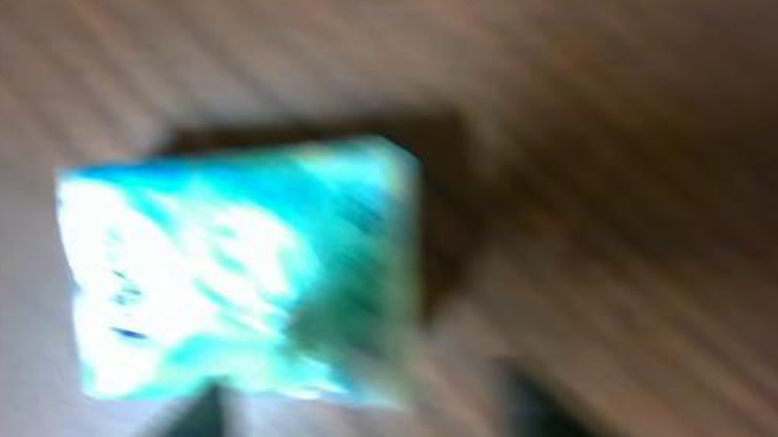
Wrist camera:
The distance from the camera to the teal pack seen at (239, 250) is 10.2 centimeters.
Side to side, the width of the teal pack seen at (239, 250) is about 5.0 centimeters.
